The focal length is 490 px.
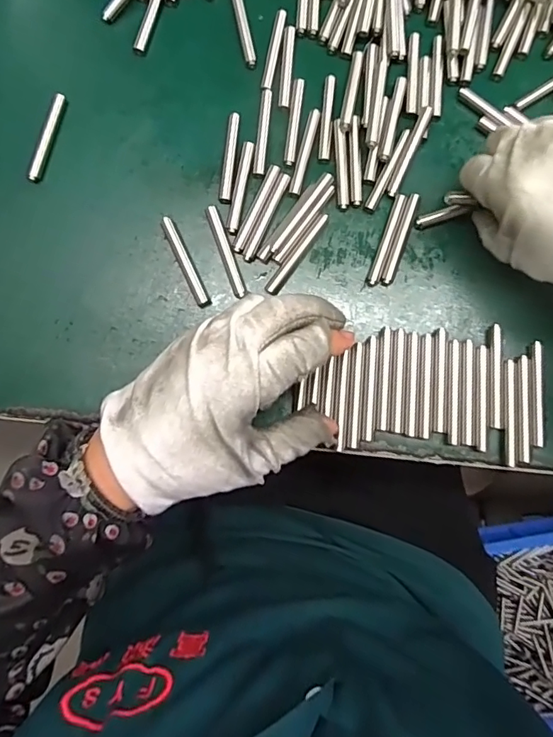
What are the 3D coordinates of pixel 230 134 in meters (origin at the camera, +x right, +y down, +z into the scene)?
(-0.029, -0.148, 0.289)

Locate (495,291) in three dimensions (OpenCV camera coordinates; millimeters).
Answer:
(132, -48, 284)

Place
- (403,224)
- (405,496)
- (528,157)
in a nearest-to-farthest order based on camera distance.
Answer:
1. (528,157)
2. (403,224)
3. (405,496)

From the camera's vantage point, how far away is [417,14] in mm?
290

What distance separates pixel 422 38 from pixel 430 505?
1.438ft

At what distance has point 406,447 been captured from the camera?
28.1cm

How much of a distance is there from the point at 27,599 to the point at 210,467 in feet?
0.352

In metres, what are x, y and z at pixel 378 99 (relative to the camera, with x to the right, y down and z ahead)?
(0.063, -0.169, 0.280)

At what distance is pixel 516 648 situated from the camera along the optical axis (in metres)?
0.887

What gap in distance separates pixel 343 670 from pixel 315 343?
159 millimetres

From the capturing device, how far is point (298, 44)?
11.48 inches

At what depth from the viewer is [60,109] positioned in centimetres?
29.6

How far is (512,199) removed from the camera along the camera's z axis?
21.6 centimetres

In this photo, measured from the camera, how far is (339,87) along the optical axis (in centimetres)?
28.8

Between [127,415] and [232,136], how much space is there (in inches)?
7.00

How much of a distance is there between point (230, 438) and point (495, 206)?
17.0 centimetres

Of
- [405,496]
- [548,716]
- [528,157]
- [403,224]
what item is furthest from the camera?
[548,716]

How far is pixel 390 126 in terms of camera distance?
0.920ft

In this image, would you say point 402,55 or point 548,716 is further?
point 548,716

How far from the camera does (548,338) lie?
0.284 m

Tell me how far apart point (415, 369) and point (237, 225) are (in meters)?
0.135

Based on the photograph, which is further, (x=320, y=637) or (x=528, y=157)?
(x=320, y=637)
